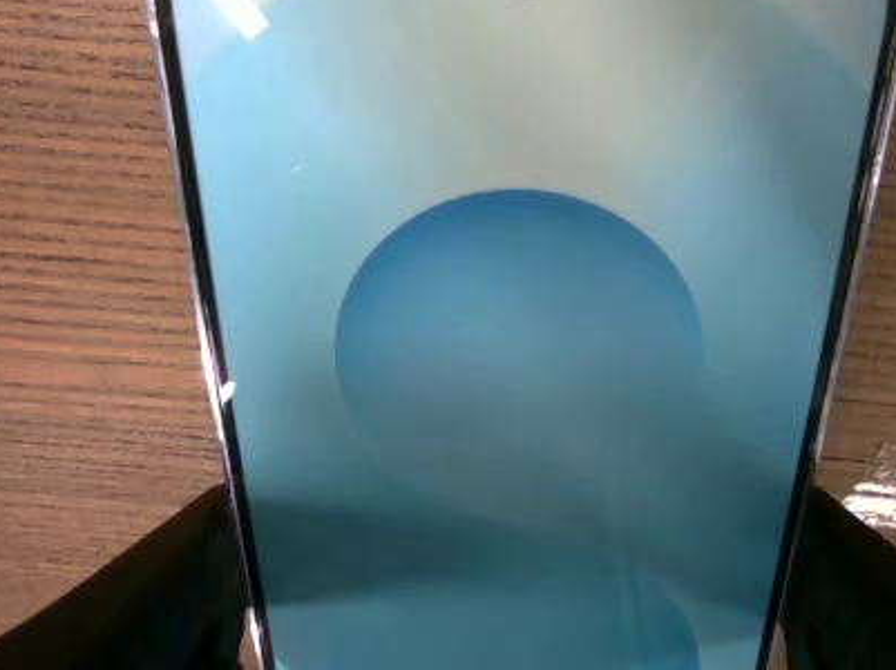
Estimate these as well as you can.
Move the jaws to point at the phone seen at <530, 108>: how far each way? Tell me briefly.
0.2 centimeters right and 5.5 centimeters up should do it.

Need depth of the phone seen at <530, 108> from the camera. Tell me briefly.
About 7.1 centimeters from the camera.

